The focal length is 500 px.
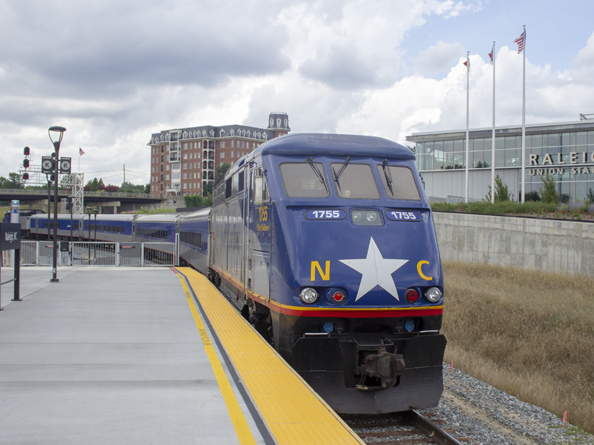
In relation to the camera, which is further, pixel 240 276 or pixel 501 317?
pixel 501 317

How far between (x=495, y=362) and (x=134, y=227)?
3264 centimetres

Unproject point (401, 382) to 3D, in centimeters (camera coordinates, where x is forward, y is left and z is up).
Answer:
(645, -135, -206)

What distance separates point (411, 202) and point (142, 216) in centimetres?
3312

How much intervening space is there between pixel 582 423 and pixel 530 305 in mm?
8730

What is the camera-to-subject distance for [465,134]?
143 ft

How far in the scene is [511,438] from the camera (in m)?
6.57

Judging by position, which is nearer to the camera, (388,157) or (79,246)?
(388,157)

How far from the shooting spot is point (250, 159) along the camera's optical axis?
8.73 meters

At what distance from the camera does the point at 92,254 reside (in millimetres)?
37010

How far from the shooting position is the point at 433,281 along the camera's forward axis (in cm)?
658

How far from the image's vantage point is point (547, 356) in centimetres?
1189

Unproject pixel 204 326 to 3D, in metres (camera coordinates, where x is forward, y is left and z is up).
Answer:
(9.07, 1.67, -1.88)

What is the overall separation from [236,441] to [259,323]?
467 centimetres

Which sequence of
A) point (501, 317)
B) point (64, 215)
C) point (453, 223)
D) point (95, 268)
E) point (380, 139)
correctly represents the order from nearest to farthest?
point (380, 139) < point (501, 317) < point (95, 268) < point (453, 223) < point (64, 215)

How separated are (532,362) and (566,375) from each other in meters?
0.92

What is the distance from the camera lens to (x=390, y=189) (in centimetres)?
729

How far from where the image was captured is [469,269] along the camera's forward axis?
85.2ft

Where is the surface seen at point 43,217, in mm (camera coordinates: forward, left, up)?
(56034, 28188, 602)

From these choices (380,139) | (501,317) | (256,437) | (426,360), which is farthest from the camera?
(501,317)

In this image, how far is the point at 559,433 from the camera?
680 cm

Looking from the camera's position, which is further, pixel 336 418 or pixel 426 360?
pixel 426 360

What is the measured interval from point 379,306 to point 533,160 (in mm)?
39837
